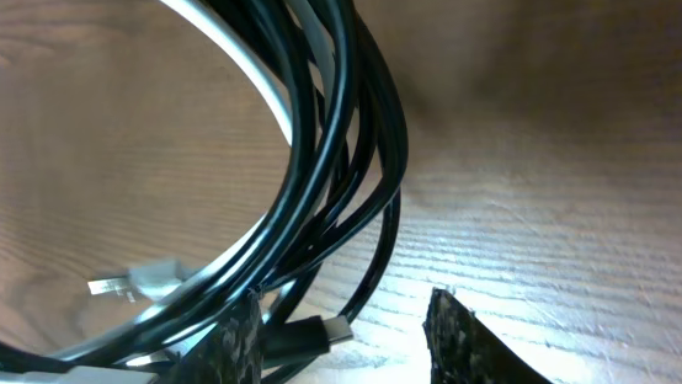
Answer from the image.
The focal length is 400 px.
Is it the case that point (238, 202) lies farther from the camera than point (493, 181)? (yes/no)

yes

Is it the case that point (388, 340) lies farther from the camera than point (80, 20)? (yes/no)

no

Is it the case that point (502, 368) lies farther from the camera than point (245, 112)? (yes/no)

no

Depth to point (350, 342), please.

20.7 centimeters

